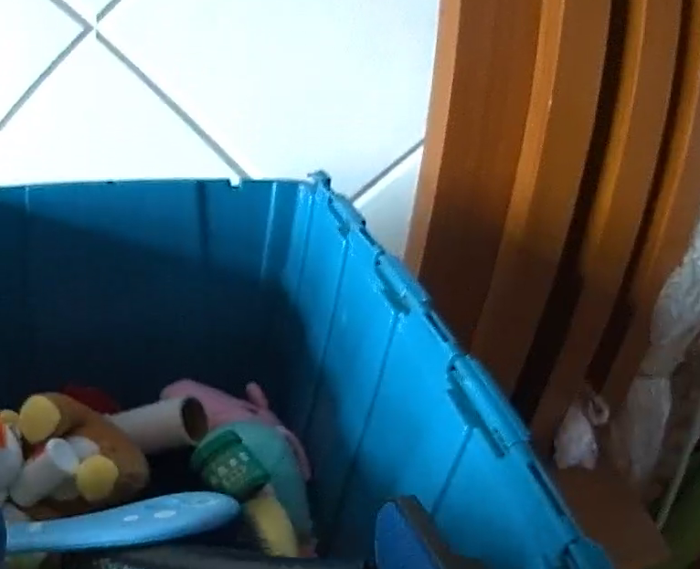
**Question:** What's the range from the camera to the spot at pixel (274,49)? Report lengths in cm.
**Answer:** 69.0

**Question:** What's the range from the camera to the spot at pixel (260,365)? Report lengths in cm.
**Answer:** 59.9

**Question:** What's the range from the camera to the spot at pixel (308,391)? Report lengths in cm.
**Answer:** 48.7

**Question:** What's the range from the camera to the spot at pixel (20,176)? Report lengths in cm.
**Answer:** 66.1

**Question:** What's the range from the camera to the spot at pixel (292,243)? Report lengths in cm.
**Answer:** 55.2

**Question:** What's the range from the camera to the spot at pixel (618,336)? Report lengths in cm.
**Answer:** 90.4

